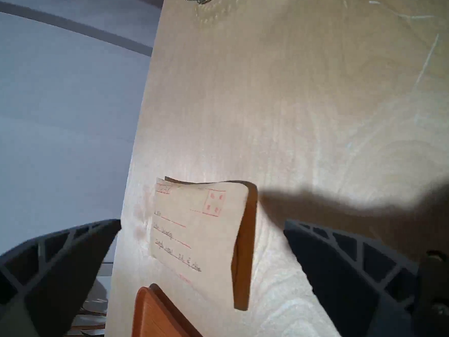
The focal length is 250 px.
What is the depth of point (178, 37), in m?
0.381
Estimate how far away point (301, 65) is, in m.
0.163
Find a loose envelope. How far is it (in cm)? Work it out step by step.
Pixel: (195, 228)
Opposite edges: (196, 290), (206, 182)
Size in the image = √((206 − 196)² + (290 − 182)²) = 108 px
Actual size ≈ 8.6 cm
Distance from the camera = focal length × actual size / size in the image = 250 × 8.6 / 108 = 19.9 cm
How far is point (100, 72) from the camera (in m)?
1.346
